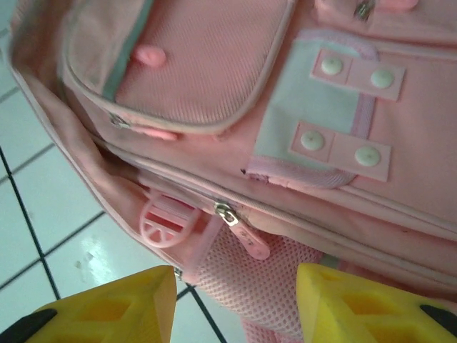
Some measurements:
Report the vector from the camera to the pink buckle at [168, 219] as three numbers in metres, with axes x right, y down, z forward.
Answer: (-0.038, 0.029, 0.178)
